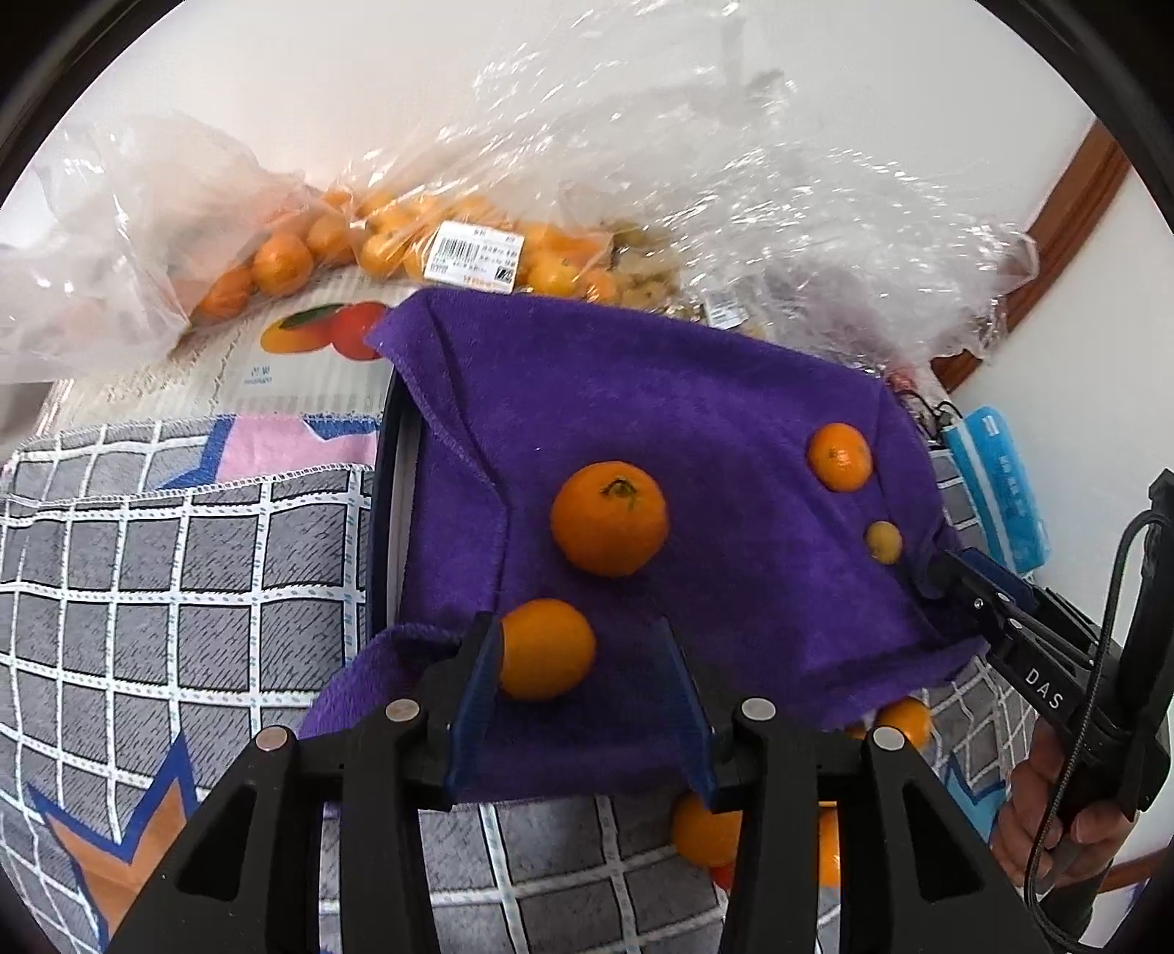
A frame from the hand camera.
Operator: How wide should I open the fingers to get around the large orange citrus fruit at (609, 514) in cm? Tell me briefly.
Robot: Best guess: 4.2 cm.
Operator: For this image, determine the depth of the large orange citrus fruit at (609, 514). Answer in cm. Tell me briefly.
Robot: Approximately 15.4 cm.
